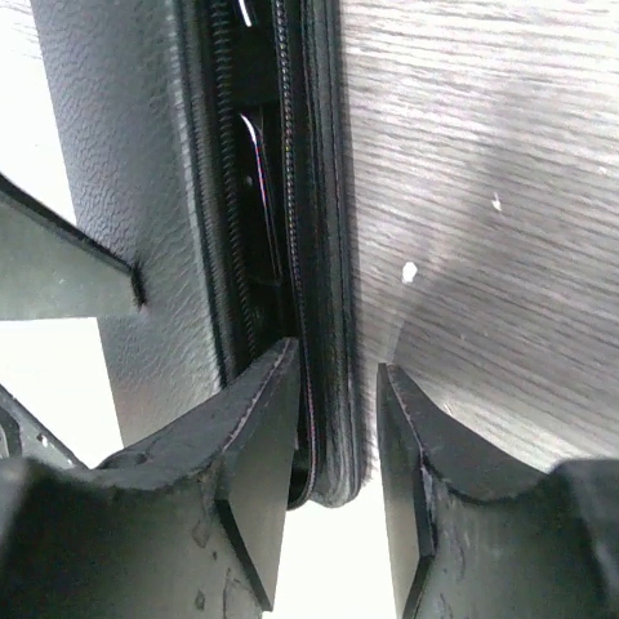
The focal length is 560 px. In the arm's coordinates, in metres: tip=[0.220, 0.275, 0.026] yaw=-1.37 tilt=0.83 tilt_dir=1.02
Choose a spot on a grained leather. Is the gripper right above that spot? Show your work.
Grained leather: pixel (112, 57)
Where the gripper would land: (340, 367)
Offset right in the image ≈ -0.049 m
Offset up in the image ≈ 0.078 m
Image right, in the arm's axes = (cos(yaw), sin(yaw)) = (cos(-1.37), sin(-1.37)) = (0.199, -0.980)
Image up, in the arm's axes = (-sin(yaw), cos(yaw)) = (0.980, 0.199)
Move = offset right * image right + offset up * image up = -0.049 * (0.199, -0.980) + 0.078 * (0.980, 0.199) = (0.067, 0.064) m
Target = tip + move = (0.220, 0.275) + (0.067, 0.064) = (0.287, 0.339) m
Distance to move = sqrt(0.067^2 + 0.064^2) = 0.093 m
Lined up (within 0.02 m)? 0.093 >= 0.02, so no
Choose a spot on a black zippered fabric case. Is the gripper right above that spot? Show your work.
Black zippered fabric case: pixel (192, 83)
Where the gripper would land: (340, 367)
Offset right in the image ≈ -0.023 m
Offset up in the image ≈ 0.072 m
Image right, in the arm's axes = (cos(yaw), sin(yaw)) = (cos(-1.37), sin(-1.37)) = (0.199, -0.980)
Image up, in the arm's axes = (-sin(yaw), cos(yaw)) = (0.980, 0.199)
Move = offset right * image right + offset up * image up = -0.023 * (0.199, -0.980) + 0.072 * (0.980, 0.199) = (0.066, 0.037) m
Target = tip + move = (0.220, 0.275) + (0.066, 0.037) = (0.286, 0.312) m
Distance to move = sqrt(0.066^2 + 0.037^2) = 0.076 m
Lined up (within 0.02 m)? 0.076 >= 0.02, so no
